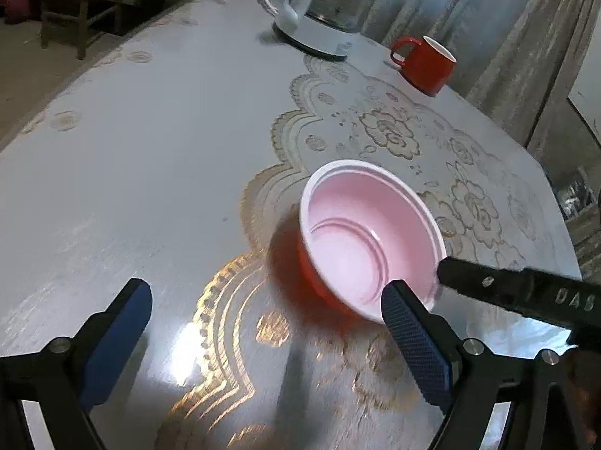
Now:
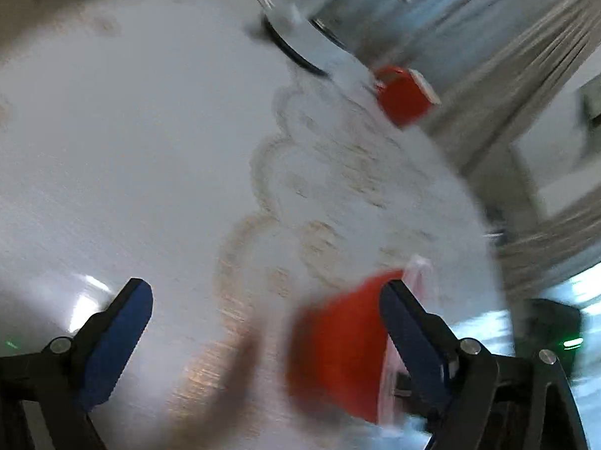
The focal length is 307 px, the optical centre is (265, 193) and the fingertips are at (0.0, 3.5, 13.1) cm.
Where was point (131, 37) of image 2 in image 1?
[163, 62]
